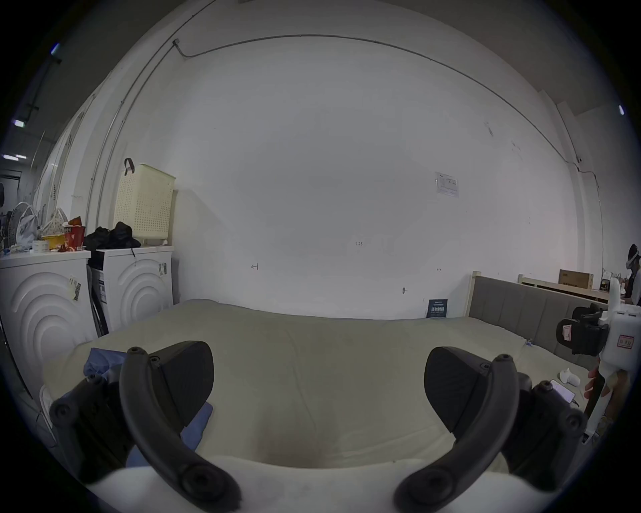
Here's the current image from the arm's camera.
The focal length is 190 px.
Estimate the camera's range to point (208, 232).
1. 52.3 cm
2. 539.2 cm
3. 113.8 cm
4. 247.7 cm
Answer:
3. 113.8 cm
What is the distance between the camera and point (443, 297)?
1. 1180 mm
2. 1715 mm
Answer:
1. 1180 mm
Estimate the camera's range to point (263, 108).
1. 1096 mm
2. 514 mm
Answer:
1. 1096 mm
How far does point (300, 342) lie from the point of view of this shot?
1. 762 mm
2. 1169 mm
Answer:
1. 762 mm
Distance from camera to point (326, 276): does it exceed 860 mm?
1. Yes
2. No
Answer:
1. Yes
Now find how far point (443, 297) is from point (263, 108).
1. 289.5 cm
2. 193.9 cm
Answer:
2. 193.9 cm
